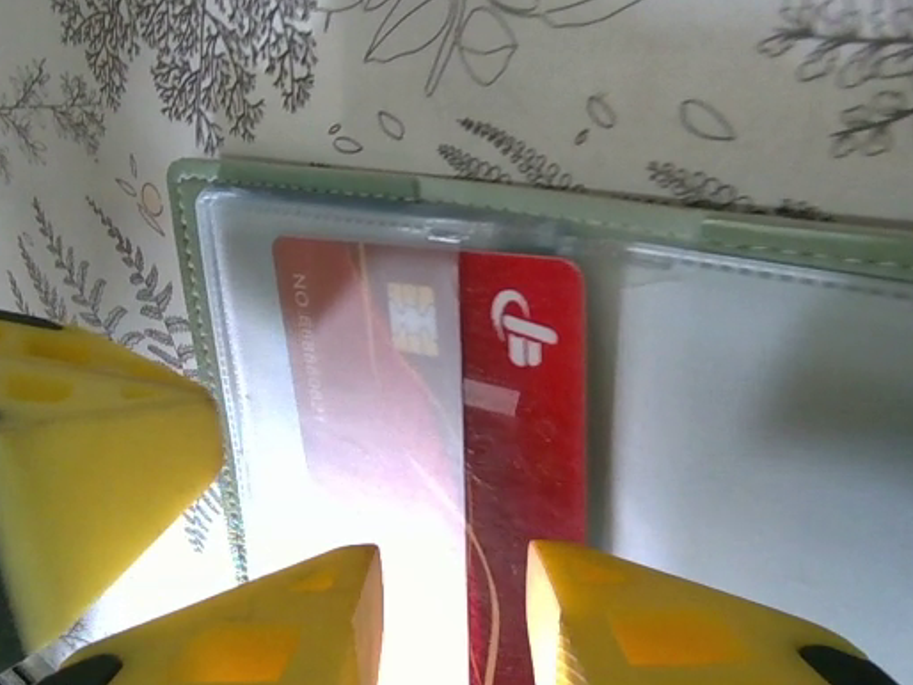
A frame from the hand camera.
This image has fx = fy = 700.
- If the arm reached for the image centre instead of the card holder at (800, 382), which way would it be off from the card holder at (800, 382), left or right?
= left
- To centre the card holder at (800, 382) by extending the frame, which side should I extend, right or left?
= right
